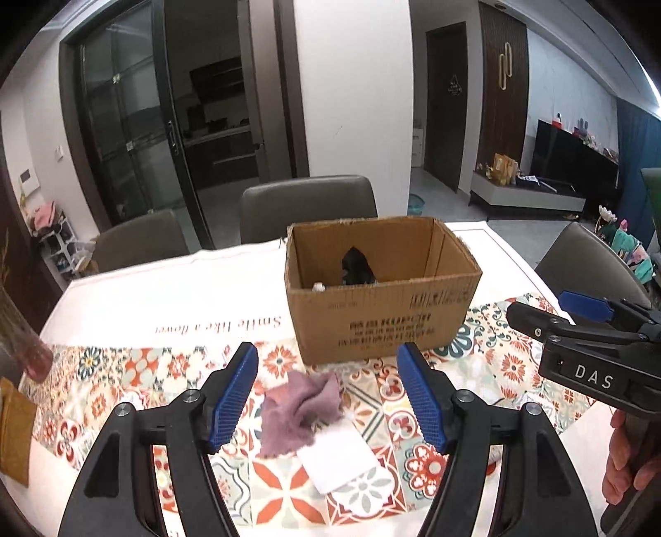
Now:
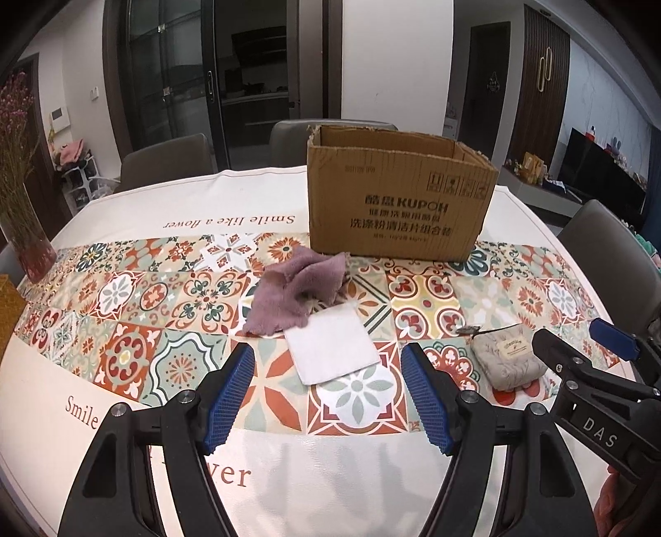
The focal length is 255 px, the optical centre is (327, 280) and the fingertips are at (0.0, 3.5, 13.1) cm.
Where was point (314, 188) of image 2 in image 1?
[299, 321]
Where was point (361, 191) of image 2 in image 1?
[345, 321]
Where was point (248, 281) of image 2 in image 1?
[252, 402]
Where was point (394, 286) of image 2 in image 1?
[384, 389]
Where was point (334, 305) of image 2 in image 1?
[334, 422]
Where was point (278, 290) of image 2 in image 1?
[282, 414]
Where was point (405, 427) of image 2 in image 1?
[404, 509]
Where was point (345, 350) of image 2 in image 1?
[349, 458]
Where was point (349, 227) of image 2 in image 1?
[337, 346]
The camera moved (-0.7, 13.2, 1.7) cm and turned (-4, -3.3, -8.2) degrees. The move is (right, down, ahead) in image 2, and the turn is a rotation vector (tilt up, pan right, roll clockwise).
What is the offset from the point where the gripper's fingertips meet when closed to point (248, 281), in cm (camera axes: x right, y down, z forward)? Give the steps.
Same point in image 1: (252, 402)
Lens distortion: too large to triangulate
Depth ≈ 31.7 cm
Right of the camera ≈ -10.3 cm
Down from the camera ≈ 0.1 cm
Offset = (right, down, depth) - fingertips = (-10.3, 0.1, 31.7) - (0.0, 3.5, 13.1) = (-10.3, -3.4, 18.6) cm
Between the fingers? no
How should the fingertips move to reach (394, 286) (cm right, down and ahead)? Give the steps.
Same point in image 1: (384, 389)
Lens distortion: too large to triangulate
Depth ≈ 31.0 cm
Right of the camera ≈ 8.3 cm
Down from the camera ≈ 0.6 cm
Offset = (right, down, depth) - fingertips = (8.3, 0.6, 31.0) - (0.0, 3.5, 13.1) = (8.3, -2.9, 17.9) cm
Between the fingers? no
